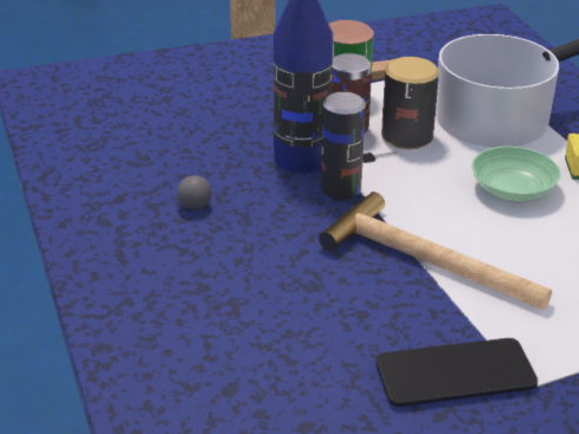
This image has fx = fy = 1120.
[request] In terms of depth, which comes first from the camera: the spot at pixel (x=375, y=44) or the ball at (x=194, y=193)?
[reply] The ball at (x=194, y=193)
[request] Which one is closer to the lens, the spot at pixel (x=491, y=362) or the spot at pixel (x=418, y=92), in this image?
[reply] The spot at pixel (x=491, y=362)
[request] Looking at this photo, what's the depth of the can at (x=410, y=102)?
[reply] 1.51 metres
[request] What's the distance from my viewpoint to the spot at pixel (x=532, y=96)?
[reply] 1.52 metres
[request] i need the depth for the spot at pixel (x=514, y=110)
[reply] 1.53 metres
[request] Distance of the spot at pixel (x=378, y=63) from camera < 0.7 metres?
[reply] No
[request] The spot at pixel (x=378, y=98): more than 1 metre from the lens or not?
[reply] Yes
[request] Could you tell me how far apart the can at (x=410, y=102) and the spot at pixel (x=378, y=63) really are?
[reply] 0.25 metres
